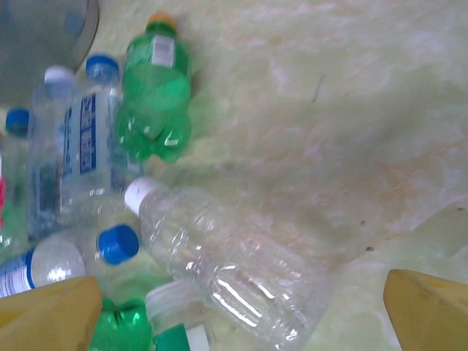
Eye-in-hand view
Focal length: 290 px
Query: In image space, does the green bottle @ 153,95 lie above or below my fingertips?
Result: Above
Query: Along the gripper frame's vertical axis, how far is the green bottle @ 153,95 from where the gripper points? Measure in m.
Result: Up 0.036 m
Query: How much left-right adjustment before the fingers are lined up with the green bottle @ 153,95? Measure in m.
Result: Left 0.067 m
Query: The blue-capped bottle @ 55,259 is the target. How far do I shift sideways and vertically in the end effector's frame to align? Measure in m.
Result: Left 0.144 m, down 0.081 m
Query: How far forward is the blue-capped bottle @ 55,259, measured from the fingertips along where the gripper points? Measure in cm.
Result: Approximately 10.5 cm
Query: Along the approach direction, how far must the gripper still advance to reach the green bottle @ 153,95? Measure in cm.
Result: Approximately 16.1 cm
